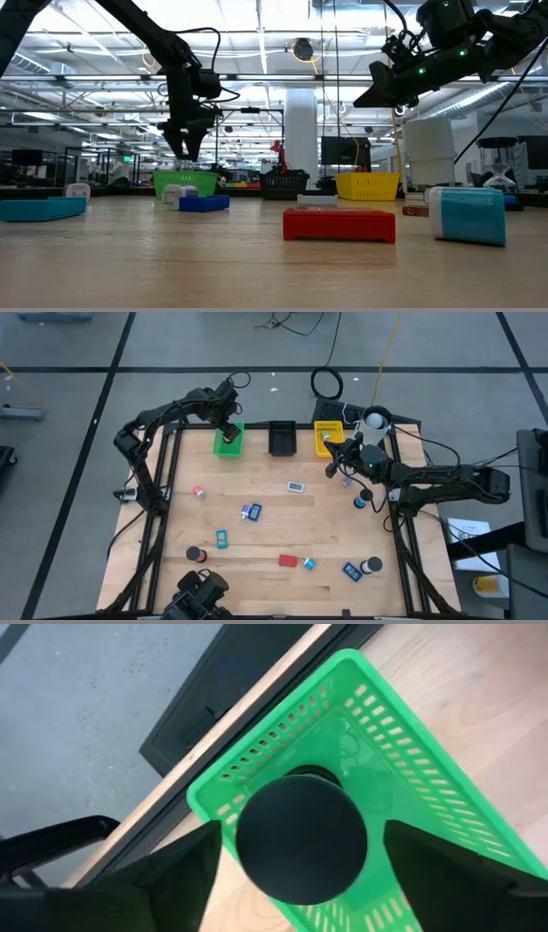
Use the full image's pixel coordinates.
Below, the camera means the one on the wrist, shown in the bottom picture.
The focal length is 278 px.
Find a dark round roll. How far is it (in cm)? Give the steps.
Position in the image: (301, 837)
Edges: (255, 794), (348, 887)
Size in the image = sqrt((348 - 255)^2 + (887 - 794)^2) = 132 px
Real size ≈ 4.6 cm
Depth = focal length * real size / size in the image = 278 * 4.6 / 132 = 9.7 cm
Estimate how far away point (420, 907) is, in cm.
8.4
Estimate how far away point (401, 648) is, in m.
0.176
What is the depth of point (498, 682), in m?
0.172
